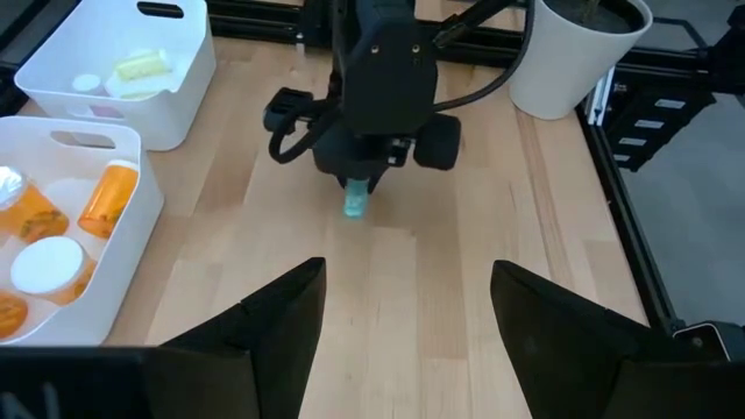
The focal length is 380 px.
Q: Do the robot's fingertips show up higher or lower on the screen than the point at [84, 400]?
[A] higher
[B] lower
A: [A] higher
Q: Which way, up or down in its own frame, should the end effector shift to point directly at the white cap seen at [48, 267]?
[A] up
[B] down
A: [B] down
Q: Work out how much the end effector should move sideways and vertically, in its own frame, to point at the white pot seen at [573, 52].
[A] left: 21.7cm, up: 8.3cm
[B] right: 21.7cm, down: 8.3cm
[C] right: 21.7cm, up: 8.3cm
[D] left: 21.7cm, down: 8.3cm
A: [C] right: 21.7cm, up: 8.3cm
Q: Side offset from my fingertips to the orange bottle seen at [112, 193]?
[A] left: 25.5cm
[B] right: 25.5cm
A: [A] left: 25.5cm
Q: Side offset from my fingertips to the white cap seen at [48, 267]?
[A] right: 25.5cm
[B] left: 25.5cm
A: [B] left: 25.5cm
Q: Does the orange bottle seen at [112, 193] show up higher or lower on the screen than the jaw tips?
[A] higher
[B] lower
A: [A] higher
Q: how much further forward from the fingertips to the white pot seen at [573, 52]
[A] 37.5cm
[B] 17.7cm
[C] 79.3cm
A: [A] 37.5cm
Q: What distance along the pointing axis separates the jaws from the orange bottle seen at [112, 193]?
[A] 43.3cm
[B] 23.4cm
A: [B] 23.4cm
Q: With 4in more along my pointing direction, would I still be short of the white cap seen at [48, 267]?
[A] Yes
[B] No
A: [A] Yes
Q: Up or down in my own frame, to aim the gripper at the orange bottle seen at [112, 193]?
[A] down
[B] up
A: [A] down
